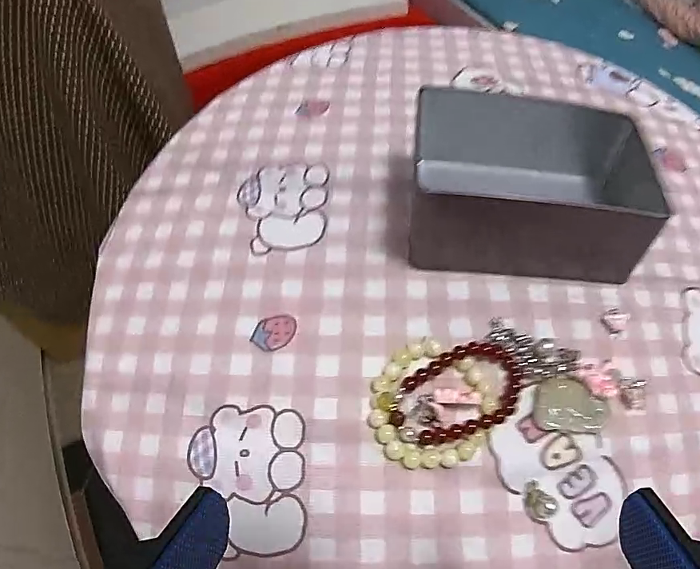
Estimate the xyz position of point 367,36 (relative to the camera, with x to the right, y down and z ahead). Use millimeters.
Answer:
(9, -246, 443)

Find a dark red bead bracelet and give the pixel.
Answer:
(460, 390)

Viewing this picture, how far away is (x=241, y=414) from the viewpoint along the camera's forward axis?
9.67 inches

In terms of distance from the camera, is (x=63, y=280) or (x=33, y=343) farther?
(x=33, y=343)

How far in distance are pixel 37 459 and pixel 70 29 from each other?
30.69 inches

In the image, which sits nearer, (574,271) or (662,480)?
(662,480)

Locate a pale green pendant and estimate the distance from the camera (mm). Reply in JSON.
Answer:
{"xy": [570, 406], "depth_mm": 232}

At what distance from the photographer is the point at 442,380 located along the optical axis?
250 mm

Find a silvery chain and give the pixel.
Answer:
(524, 346)

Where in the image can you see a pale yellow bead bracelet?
(420, 452)

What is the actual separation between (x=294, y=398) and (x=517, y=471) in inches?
4.72

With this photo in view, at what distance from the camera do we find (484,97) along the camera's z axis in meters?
0.28

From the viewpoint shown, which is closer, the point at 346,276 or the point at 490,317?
the point at 490,317

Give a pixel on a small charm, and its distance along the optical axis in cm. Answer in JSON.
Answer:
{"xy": [538, 498], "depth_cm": 21.1}

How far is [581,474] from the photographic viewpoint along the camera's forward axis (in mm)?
215

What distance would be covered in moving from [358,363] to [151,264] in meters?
0.15

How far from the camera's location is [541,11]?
3.422 feet

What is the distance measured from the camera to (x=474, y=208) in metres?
0.24

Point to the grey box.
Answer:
(536, 185)

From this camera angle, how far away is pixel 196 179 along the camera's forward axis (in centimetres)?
34.5

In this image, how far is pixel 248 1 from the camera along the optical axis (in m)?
1.19

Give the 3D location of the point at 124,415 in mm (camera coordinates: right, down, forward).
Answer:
(-129, 68, 249)

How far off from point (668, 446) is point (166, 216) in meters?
0.35
